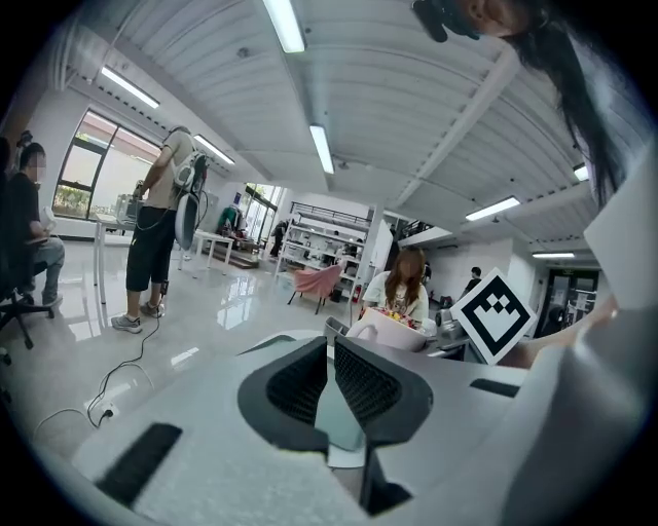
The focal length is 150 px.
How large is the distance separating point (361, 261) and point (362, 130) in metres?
2.56

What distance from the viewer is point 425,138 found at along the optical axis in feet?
5.20

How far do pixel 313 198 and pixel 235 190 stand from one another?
260.8 centimetres

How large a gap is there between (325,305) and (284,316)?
994 millimetres

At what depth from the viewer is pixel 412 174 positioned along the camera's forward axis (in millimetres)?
2465

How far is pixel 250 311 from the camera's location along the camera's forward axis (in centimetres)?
184.3

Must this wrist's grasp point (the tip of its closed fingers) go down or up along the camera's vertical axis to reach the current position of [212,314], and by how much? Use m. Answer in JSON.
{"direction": "down", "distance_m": 0.540}

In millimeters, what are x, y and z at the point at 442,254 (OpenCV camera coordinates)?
(4441, -319, 5347)

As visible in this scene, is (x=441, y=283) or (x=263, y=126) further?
(x=441, y=283)

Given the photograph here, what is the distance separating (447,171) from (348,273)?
2.91 metres

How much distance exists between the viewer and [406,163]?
7.468ft

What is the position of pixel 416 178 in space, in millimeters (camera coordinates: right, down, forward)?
(1532, -1483, 2335)

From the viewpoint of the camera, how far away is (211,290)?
6.502 ft

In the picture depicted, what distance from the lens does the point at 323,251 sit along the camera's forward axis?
364.3 cm

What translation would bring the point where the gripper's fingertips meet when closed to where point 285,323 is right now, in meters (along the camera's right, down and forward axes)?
(-0.567, 0.715, 1.742)

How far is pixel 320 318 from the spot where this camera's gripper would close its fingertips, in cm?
227.9

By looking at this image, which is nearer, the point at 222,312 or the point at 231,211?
the point at 222,312

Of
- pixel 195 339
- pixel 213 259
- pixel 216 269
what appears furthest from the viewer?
pixel 213 259

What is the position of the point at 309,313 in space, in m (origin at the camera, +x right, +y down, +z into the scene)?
(-0.301, 0.793, 2.312)

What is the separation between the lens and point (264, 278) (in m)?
3.31

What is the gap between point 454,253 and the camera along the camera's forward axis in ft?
15.50

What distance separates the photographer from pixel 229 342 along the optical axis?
119.0cm

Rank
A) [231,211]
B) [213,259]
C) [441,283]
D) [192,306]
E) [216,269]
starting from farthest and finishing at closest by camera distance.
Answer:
[441,283] → [231,211] → [213,259] → [216,269] → [192,306]

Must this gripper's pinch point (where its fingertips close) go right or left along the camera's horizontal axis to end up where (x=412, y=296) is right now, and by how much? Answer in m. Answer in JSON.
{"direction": "right", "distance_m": 0.606}

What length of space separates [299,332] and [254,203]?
5.22 metres

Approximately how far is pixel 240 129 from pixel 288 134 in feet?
3.34

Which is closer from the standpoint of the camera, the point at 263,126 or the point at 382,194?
the point at 263,126
